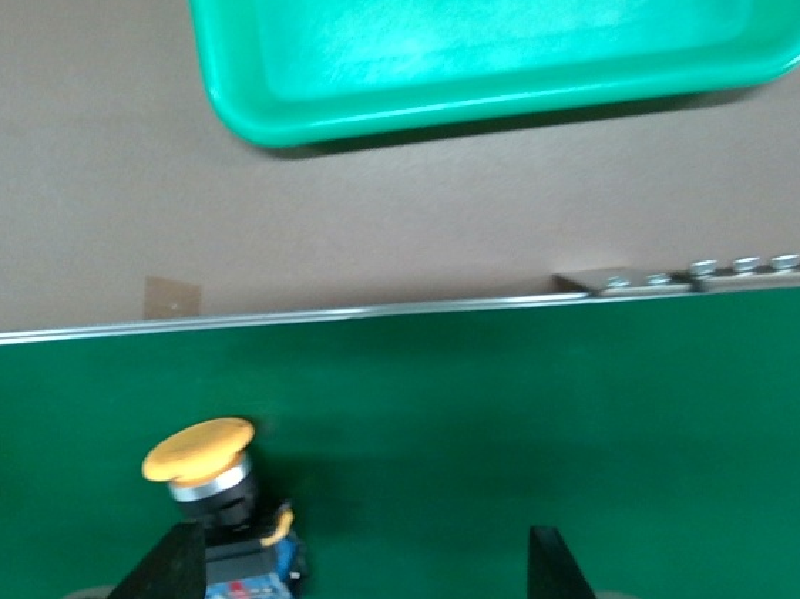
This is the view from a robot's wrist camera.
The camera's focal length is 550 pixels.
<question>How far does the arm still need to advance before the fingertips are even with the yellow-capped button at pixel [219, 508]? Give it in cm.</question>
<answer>2.8</answer>
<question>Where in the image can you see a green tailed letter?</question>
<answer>not in this picture</answer>
